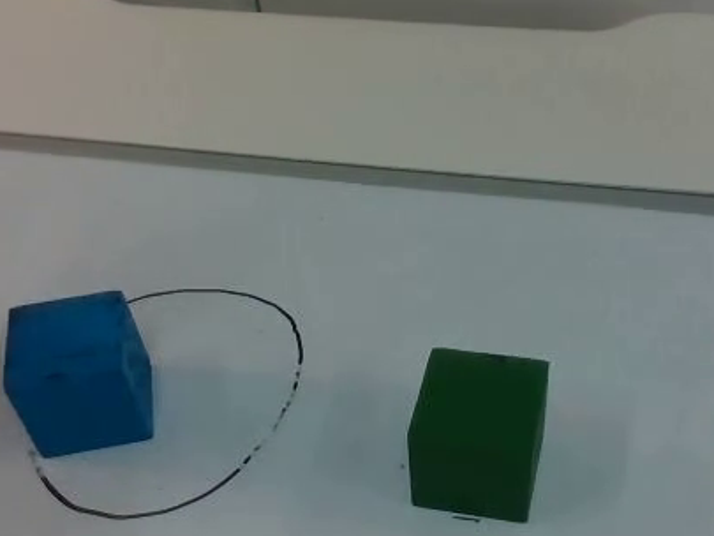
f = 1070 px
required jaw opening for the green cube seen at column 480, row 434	5.2 cm
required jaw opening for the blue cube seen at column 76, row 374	6.4 cm
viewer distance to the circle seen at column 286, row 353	51.4 cm
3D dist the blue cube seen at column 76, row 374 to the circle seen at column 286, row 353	10.6 cm
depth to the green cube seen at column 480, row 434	40.8 cm
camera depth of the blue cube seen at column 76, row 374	44.3 cm
